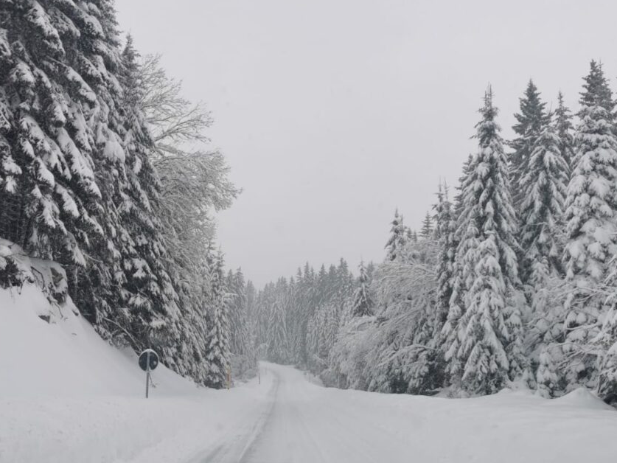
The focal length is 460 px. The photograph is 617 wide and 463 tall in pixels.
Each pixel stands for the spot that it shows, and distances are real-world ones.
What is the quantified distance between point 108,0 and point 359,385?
3248cm

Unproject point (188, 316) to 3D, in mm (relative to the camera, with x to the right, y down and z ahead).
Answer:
(-6417, 4565, 24199)

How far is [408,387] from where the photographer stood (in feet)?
86.0

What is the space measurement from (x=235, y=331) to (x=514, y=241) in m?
57.5

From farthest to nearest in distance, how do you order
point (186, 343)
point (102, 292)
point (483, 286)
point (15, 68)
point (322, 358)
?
point (322, 358)
point (186, 343)
point (483, 286)
point (102, 292)
point (15, 68)

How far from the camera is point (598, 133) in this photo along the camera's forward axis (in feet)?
60.6

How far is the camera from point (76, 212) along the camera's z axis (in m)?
12.2

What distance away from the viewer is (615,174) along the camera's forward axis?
1790 centimetres

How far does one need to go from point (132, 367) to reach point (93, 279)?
11.8ft

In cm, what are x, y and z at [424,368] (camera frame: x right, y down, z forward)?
(641, 766, 2556)

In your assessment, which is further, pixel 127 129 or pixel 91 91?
pixel 127 129

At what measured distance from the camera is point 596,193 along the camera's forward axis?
17.4 metres

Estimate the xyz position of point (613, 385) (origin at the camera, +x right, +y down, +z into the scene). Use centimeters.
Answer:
(766, 391, 1179)

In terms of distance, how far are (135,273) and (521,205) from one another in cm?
1777

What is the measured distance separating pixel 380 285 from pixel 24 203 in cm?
2059

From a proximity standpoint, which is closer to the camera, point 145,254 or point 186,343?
point 145,254

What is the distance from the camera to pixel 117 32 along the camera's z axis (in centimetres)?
1825

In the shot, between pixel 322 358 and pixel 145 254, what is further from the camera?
pixel 322 358

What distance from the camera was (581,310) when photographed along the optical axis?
640 inches

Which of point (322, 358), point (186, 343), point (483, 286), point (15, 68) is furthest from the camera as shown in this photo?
point (322, 358)

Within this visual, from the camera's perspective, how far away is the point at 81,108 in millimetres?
14454

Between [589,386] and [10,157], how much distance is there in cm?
1836

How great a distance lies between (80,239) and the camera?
1397 cm
